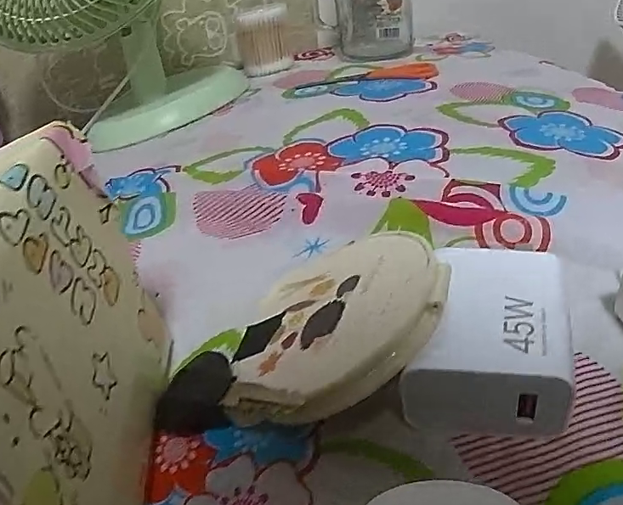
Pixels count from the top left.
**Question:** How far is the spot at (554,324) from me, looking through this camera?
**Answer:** 130 mm

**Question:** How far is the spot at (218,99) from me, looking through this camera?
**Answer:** 475 mm

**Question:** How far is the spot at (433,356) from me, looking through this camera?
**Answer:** 129 mm

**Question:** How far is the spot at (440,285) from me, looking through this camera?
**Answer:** 144 mm

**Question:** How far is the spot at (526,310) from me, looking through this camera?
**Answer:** 137 mm

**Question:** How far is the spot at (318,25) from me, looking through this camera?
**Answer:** 616 mm

